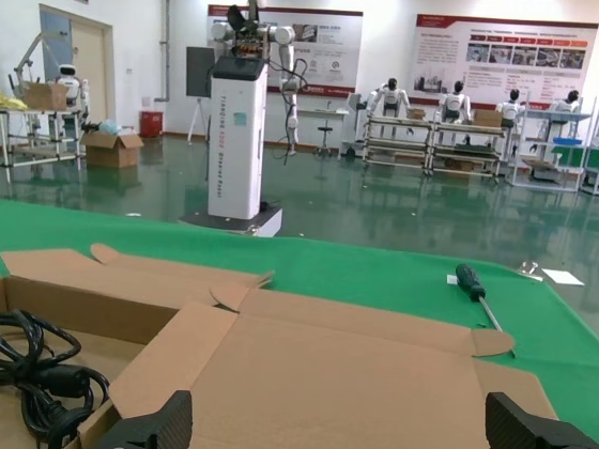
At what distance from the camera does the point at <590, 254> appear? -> Roughly 3.33 m.
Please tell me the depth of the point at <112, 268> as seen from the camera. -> I'd say 0.63 m.
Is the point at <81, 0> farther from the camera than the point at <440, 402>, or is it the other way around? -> The point at <81, 0> is the farther one.
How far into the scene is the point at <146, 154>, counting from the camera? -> About 6.06 m.
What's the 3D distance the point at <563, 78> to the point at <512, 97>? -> Straight line: 0.70 m.
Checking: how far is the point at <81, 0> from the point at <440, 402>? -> They're about 7.04 m apart.
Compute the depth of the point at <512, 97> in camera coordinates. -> Close to 5.95 m.
